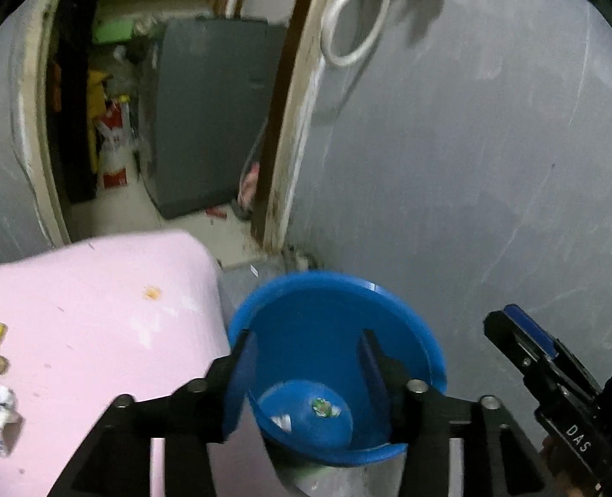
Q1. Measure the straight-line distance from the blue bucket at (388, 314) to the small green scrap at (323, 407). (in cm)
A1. 24.6 cm

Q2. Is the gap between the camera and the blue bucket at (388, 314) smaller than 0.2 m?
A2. no

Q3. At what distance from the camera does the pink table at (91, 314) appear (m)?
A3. 0.134 m

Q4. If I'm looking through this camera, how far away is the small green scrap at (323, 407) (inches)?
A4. 17.3 in

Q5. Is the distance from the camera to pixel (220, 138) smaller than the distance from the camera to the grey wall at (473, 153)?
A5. no

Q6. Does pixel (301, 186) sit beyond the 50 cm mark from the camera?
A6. yes

